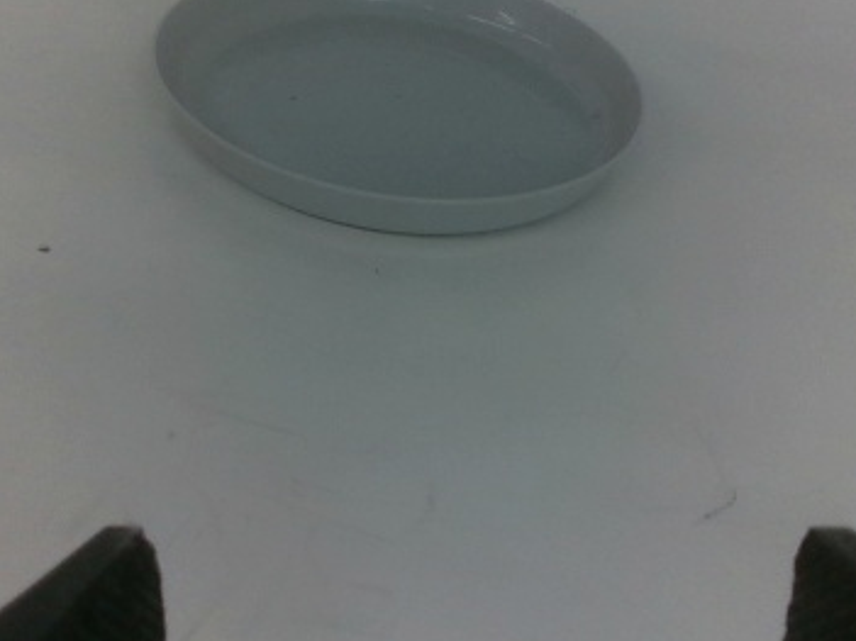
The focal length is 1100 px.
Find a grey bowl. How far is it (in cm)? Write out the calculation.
Location: (393, 91)
Edge pixels: (156, 62), (632, 130)
Span in the image = sqrt((632 - 156)**2 + (130 - 62)**2) = 481 px
Actual span ~ 17.8 cm
Distance = focal length * actual span / span in the image = 1100 * 17.8 / 481 = 40.7 cm
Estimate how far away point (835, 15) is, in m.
0.566
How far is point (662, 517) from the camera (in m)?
0.284
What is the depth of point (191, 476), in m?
0.275
